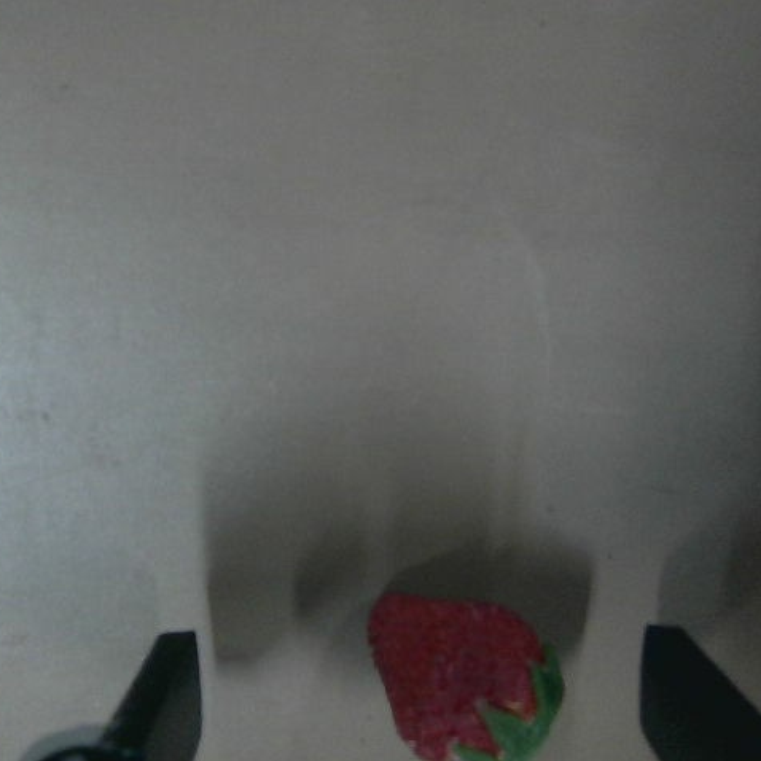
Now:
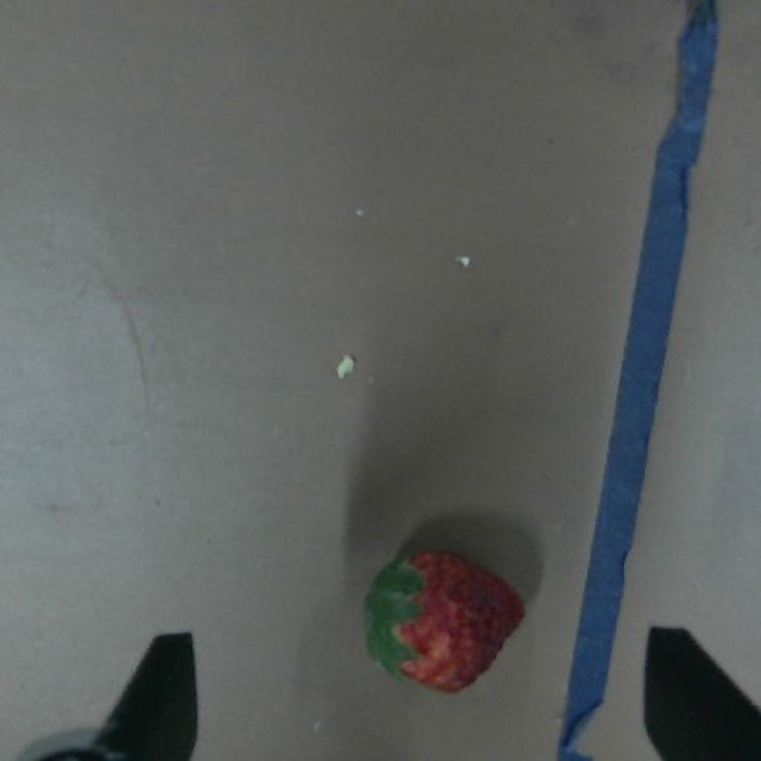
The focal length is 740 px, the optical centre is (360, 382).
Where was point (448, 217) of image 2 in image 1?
out of view
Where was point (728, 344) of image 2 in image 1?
out of view
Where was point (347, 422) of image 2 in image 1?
out of view
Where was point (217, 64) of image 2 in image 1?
out of view
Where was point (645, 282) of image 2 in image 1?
out of view
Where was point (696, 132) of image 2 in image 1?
out of view
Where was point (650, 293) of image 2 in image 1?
out of view
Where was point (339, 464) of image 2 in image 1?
out of view
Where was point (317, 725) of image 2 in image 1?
out of view
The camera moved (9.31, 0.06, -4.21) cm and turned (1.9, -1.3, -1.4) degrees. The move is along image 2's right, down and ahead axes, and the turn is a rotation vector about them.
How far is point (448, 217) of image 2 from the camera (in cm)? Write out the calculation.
In image 1: out of view, so can't triangulate
Depth ~ 17.7 cm
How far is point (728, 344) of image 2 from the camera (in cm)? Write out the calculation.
In image 1: out of view, so can't triangulate
Depth ~ 18.3 cm
